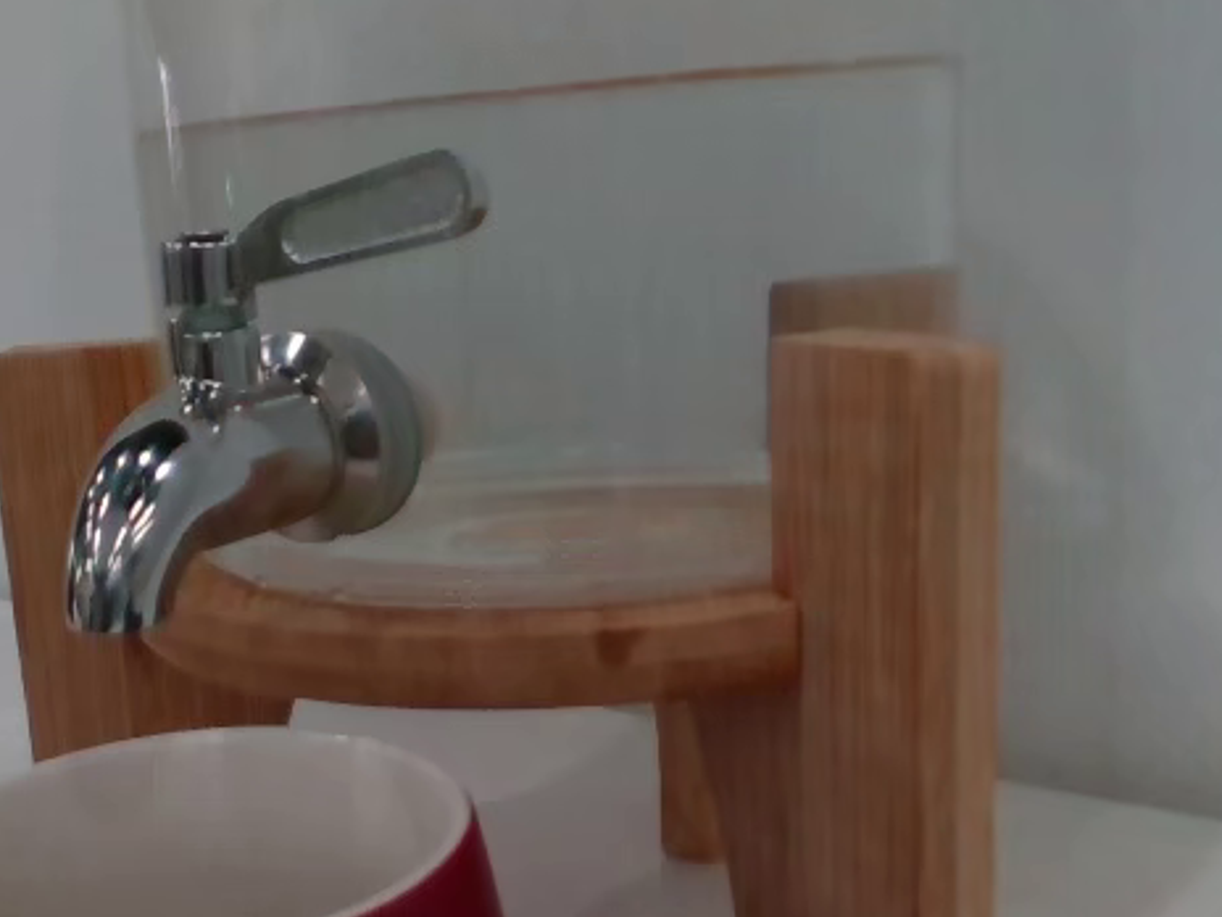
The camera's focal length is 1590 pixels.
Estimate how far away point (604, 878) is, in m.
0.381
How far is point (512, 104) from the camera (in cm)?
23.8
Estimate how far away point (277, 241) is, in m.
0.218
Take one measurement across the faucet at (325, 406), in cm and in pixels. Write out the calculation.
Actual size ≈ 4.1 cm
Opposite edges: (168, 367), (421, 430)
Apparent size = √((421 - 168)² + (430 - 367)²) = 261 px
